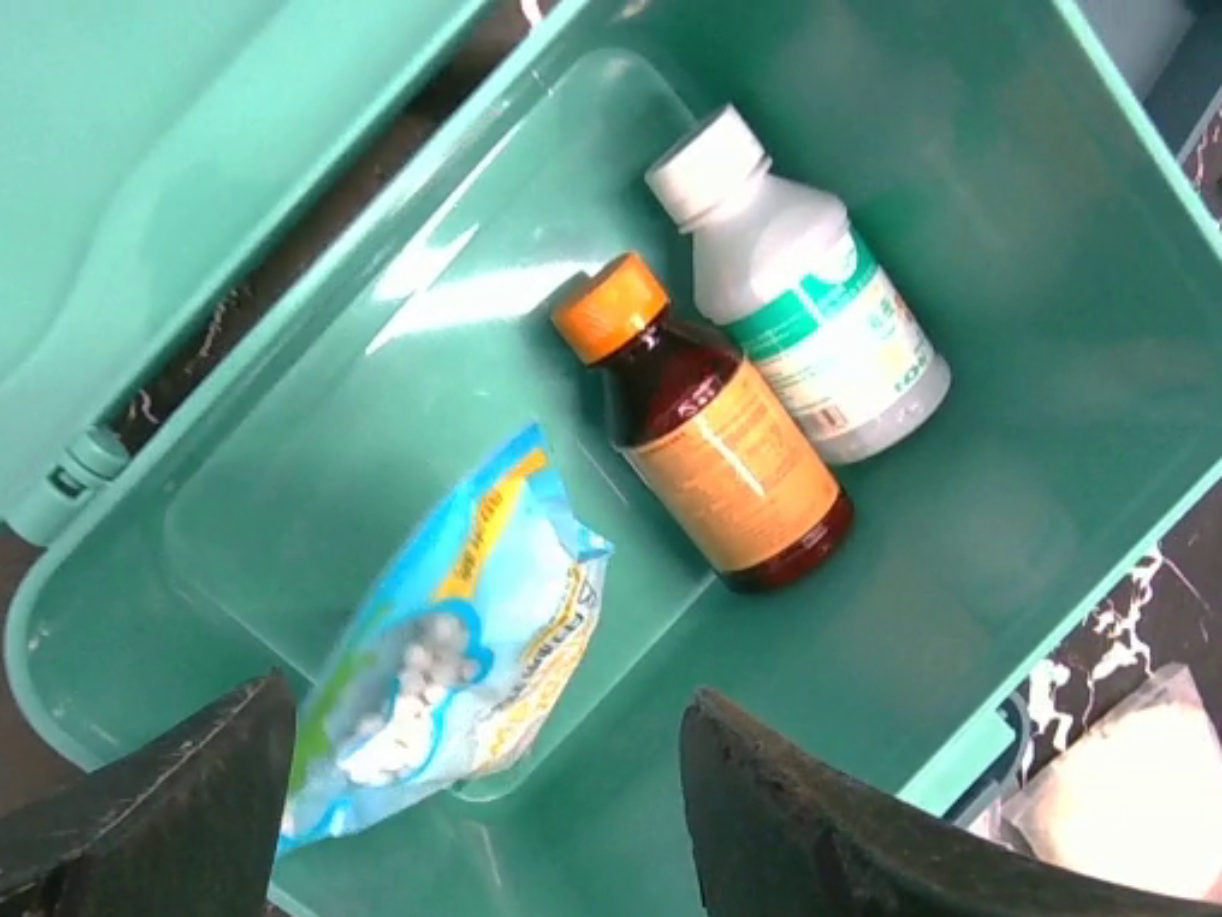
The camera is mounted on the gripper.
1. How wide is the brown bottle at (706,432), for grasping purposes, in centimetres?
Roughly 4cm.
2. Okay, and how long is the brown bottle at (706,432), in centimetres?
Roughly 10cm at its longest.
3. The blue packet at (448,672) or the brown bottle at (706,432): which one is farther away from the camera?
The brown bottle, by depth.
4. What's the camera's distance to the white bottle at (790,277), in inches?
Estimated at 10in.
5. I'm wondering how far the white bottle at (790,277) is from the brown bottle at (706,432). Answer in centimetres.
Somewhere around 5cm.
